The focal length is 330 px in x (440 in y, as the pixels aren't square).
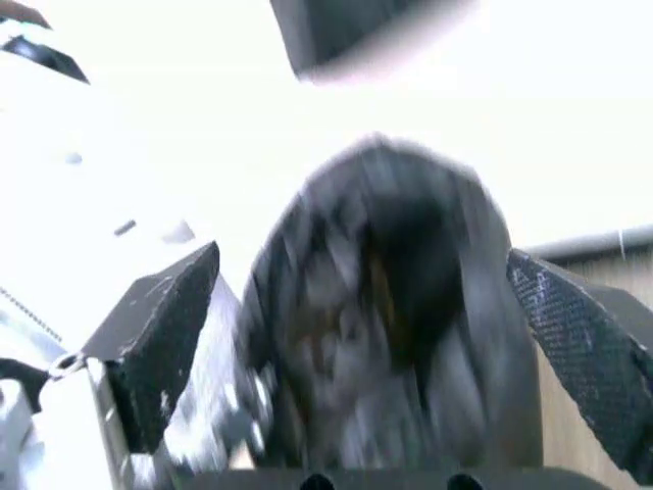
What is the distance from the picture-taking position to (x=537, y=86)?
1.364 ft

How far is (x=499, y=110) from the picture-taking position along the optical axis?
1.471 feet

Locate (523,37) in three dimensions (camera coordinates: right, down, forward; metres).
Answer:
(0.239, -0.188, 0.392)

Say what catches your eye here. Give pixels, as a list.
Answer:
- garbage bag [387,307]

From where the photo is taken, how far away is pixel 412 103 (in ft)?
1.575

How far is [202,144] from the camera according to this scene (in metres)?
0.630

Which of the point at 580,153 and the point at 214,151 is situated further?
the point at 214,151

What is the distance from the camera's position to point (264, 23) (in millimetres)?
475

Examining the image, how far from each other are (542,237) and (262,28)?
50.0cm

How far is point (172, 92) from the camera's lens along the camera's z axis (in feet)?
1.916

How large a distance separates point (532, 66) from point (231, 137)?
46.9 cm

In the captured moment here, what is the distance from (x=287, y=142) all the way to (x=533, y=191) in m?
0.394

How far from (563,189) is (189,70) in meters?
0.599

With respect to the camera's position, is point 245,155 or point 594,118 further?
point 245,155

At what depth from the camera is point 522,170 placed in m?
0.484

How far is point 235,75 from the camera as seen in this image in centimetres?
53.3

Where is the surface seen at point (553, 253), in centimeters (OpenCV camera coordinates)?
(38.0, 0.7, 54.5)
